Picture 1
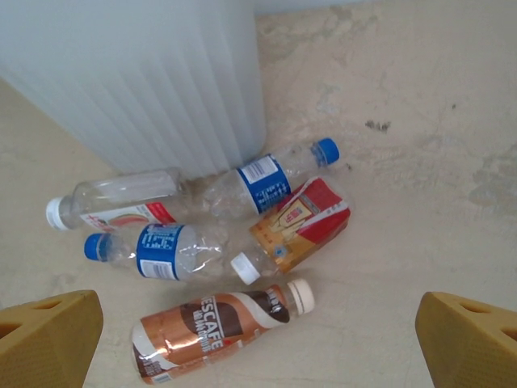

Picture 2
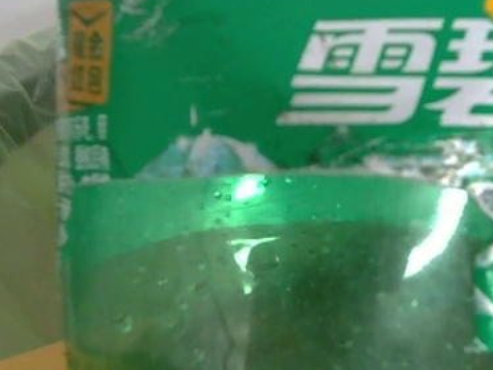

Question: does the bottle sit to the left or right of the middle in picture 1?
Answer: left

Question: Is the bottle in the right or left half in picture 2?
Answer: right

